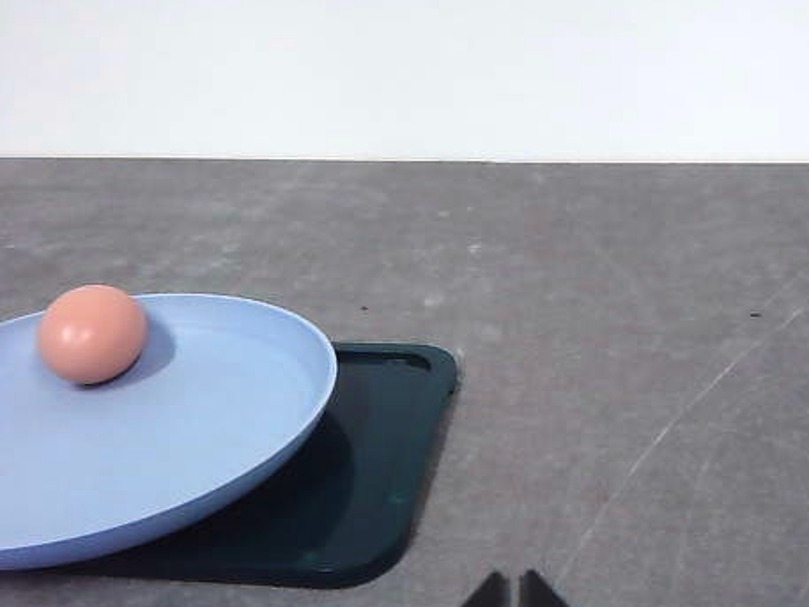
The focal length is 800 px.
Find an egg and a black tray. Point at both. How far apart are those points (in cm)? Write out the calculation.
Egg: at (92, 330), depth ~ 36.6 cm
Black tray: at (328, 524), depth ~ 30.5 cm
Offset in the image plane ~ 14.4 cm
Depth offset = 36.6 - 30.5 = 6.1 cm
Distance = sqrt(offset in the image plane**2 + depth offset**2) = sqrt(14.4**2 + 6.1**2) = 15.6 cm
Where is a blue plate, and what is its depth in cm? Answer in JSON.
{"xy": [57, 471], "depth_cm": 33.0}
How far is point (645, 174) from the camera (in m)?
0.676
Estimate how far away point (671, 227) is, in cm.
57.5
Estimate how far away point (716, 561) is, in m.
0.294
